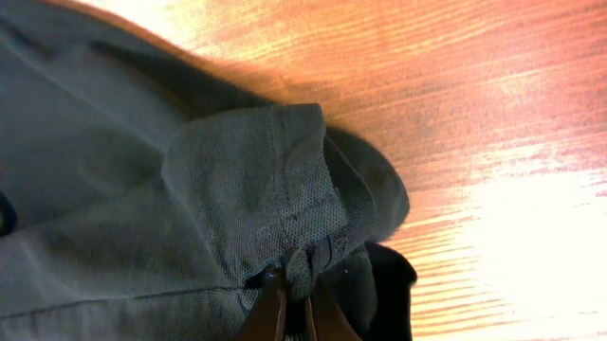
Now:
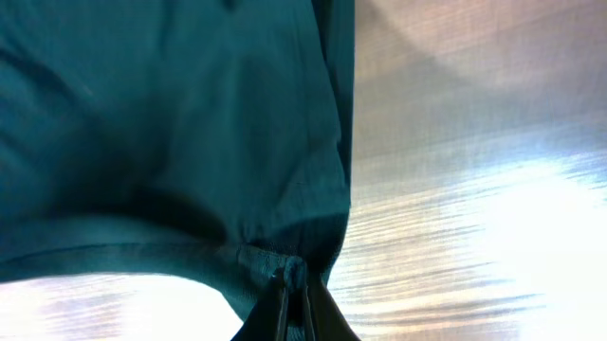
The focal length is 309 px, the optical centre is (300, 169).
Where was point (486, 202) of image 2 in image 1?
[569, 215]
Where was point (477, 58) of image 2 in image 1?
[580, 27]
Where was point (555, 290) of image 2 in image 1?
out of view
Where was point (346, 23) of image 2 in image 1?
out of view
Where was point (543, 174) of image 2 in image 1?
out of view
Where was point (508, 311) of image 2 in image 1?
out of view
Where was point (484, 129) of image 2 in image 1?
[577, 122]
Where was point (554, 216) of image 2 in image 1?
out of view
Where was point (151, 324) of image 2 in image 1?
out of view
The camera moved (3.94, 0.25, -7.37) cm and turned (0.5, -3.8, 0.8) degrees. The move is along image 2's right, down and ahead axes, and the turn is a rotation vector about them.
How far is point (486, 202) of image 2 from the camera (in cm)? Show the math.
Same point in image 1: (569, 215)
Lens distortion: small
Without the rotation = (569, 215) rotated by (-0.5, 3.8, -0.8) degrees = (608, 217)
Disparity in x = 608 - 486 = 122 px
Pixels from centre = 608 - 300 = 308 px
Depth = (focal length * move right - pixels from centre * move ahead) / disparity = (309 * 3.94 - 308 * (-7.37)) / 122 = (1217.46 - (-2269.96)) / 122 = 3487.42 / 122 = 28.6 cm
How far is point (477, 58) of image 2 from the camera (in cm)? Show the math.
Same point in image 1: (580, 27)
Lens distortion: small
Without the rotation = (580, 27) rotated by (-0.5, 3.8, -0.8) degrees = (616, 17)
Disparity in x = 616 - 477 = 139 px
Pixels from centre = 616 - 300 = 316 px
Depth = (focal length * move right - pixels from centre * move ahead) / disparity = (309 * 3.94 - 316 * (-7.37)) / 139 = (1217.46 - (-2328.92)) / 139 = 3546.38 / 139 = 25.5 cm
